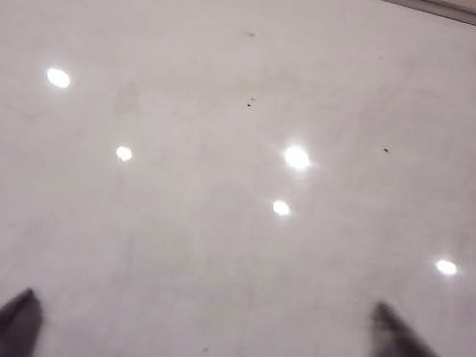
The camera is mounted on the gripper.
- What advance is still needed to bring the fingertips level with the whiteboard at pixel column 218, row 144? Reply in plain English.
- To be level with the whiteboard at pixel column 218, row 144, the gripper must still advance 0.254 m.
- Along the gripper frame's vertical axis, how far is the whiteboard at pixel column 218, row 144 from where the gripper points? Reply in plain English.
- The up/down move of the end effector in its own frame that lines it up with the whiteboard at pixel column 218, row 144 is 0.124 m down.
